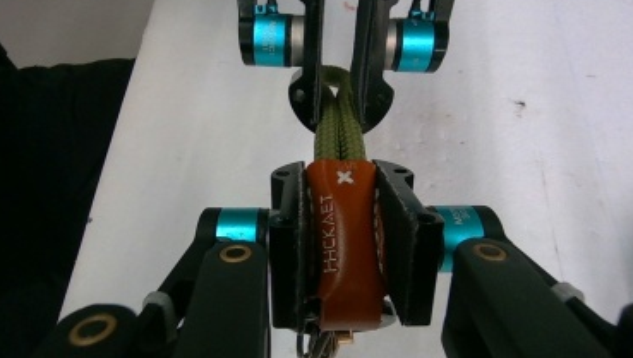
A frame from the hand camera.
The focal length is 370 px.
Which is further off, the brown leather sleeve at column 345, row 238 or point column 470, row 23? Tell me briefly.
Point column 470, row 23 is further away.
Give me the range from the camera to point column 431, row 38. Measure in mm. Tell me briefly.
Looks like 110 mm.
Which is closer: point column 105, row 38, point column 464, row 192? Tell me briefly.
I'd say point column 464, row 192.
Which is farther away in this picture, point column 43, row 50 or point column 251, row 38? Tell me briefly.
It would be point column 43, row 50.
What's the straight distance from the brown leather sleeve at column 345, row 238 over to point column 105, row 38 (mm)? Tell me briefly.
roughly 1158 mm
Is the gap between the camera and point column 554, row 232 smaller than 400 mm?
yes
